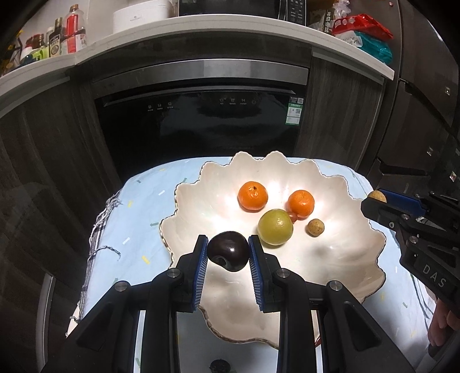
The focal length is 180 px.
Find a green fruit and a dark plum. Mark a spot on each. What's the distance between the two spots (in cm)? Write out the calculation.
Green fruit: at (275, 227), depth ≈ 20.7 cm
Dark plum: at (228, 251), depth ≈ 10.4 cm
Difference in the image plane ≈ 5.8 cm
Depth difference = 20.7 − 10.4 = 10.3 cm
Distance = √(difference in the image plane² + depth difference²) = √(5.8² + 10.3²) = 11.8 cm
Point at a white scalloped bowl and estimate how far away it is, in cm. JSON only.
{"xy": [365, 250], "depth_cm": 17.6}
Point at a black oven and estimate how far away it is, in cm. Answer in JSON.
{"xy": [198, 120], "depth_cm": 43.3}
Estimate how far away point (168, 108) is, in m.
0.395
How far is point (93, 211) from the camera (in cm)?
41.8
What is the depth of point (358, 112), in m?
0.412
